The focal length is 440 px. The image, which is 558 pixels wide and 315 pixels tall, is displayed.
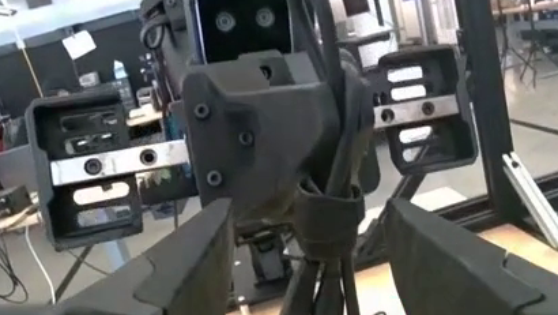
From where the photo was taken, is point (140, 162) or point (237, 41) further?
point (237, 41)

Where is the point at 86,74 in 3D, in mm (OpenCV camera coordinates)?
(-1987, -857, 4483)

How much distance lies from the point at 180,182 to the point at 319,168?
0.075 metres

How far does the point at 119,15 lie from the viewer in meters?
4.609

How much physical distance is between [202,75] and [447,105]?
0.365ft

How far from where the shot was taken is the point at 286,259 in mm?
640

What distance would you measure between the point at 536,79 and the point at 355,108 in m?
5.331

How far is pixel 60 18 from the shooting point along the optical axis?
14.731 ft

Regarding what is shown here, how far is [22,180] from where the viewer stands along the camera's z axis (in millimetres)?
2092

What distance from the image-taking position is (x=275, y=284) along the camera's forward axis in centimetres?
62.8

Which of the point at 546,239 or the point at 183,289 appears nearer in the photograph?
the point at 183,289

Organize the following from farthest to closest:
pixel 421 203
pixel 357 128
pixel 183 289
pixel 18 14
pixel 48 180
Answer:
pixel 18 14
pixel 421 203
pixel 48 180
pixel 357 128
pixel 183 289

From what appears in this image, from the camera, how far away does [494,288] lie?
0.064 metres

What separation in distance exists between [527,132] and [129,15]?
3.947 meters

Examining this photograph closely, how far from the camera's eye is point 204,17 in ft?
0.632

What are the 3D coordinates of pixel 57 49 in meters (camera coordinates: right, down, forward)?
(-2.262, -1.100, 4.424)

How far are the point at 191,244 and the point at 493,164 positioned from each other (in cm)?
65.3

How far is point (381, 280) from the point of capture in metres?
0.614

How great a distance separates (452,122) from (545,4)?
5.151m

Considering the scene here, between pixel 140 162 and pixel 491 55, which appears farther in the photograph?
pixel 491 55

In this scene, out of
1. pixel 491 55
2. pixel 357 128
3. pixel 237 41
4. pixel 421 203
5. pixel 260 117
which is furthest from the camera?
pixel 421 203

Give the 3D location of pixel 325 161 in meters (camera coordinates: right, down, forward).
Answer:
(0.013, 0.001, 0.118)

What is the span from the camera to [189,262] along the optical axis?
7.3cm
